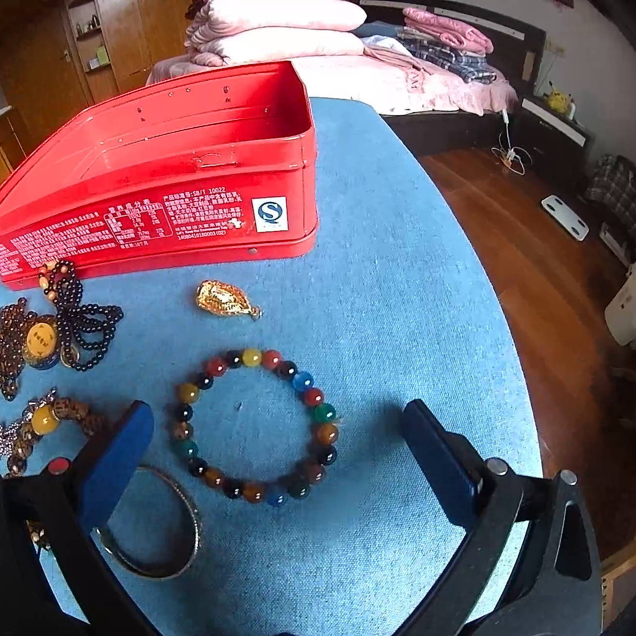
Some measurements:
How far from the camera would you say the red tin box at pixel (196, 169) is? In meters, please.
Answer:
0.108 meters
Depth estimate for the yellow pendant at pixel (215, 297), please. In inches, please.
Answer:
5.3 inches
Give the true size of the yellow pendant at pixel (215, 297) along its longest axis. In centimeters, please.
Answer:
3.2 centimeters
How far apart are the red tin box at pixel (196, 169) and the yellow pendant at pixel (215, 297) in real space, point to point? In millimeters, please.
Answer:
58 millimeters
